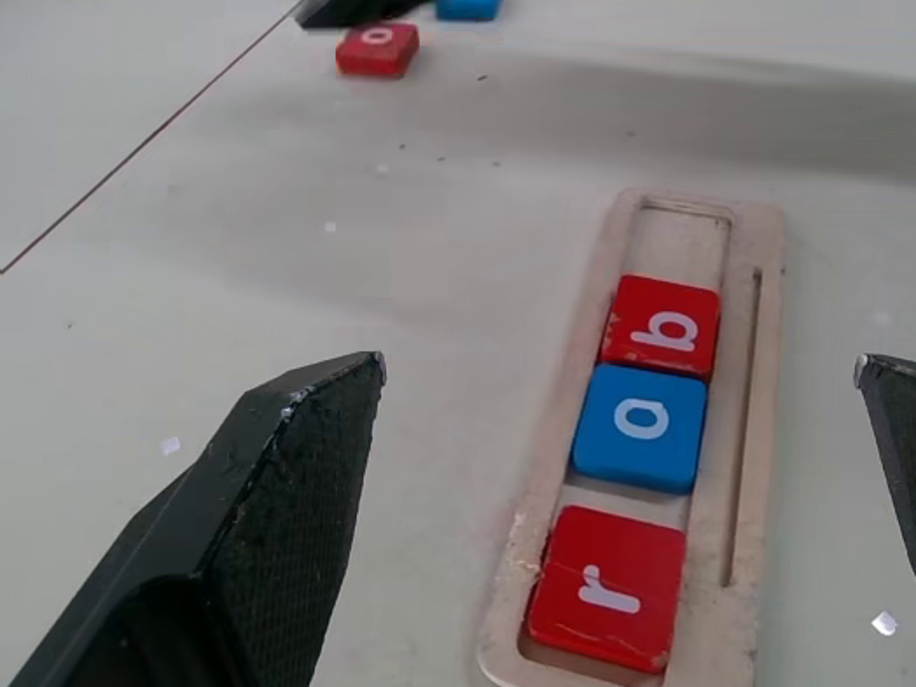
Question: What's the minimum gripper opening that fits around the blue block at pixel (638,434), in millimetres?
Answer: I'd put it at 31 millimetres.

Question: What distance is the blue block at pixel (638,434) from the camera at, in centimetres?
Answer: Somewhere near 18.0 centimetres.

